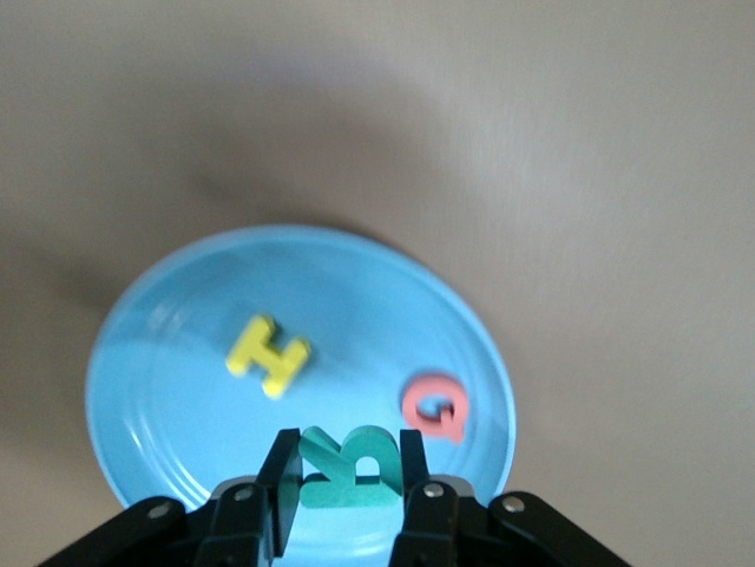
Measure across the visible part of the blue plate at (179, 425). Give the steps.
True size ≈ 18.0 cm
Opposite edges: (90, 369), (502, 363)
Apparent size = sqrt((502 - 90)^2 + (369 - 363)^2) = 412 px
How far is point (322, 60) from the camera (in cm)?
18.3
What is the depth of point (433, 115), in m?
0.188
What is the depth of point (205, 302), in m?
0.210
